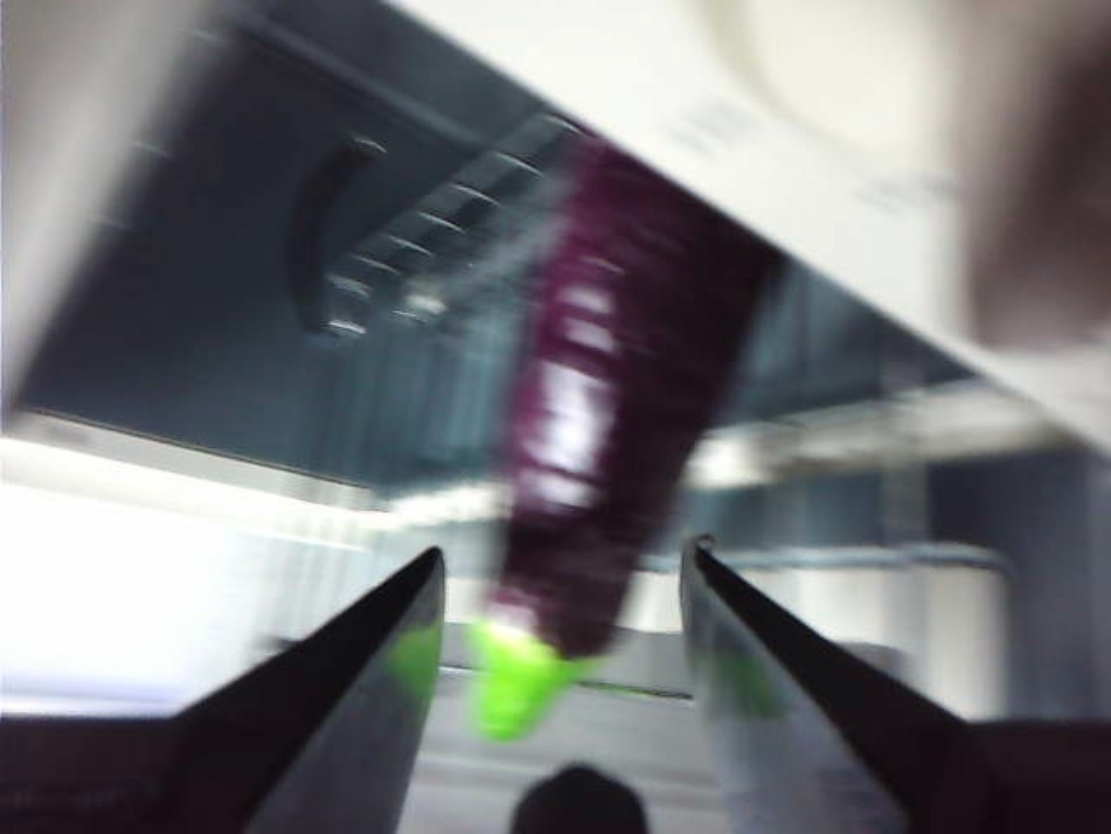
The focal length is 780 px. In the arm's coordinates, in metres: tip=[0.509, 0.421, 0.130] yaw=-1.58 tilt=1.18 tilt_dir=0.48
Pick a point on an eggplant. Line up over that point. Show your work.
Eggplant: at (573, 539)
Spot straight below the gripper: (597, 575)
Error right in the image ≈ -0.001 m
Error up in the image ≈ 0.006 m
Image right, in the arm's axes = (cos(yaw), sin(yaw)) = (cos(-1.58), sin(-1.58)) = (-0.009, -1.000)
Image up, in the arm's axes = (-sin(yaw), cos(yaw)) = (1.000, -0.009)
Move = error right · image right + error up · image up = -0.001 · (-0.009, -1.000) + 0.006 · (1.000, -0.009) = (0.006, 0.001) m
New position = tip + move = (0.509, 0.421) + (0.006, 0.001) = (0.515, 0.422) m
Length of the move = √(0.006² + 0.001²) = 0.006 m
Lined up to begin with (within 0.02 m)? 0.006 < 0.02, so yes
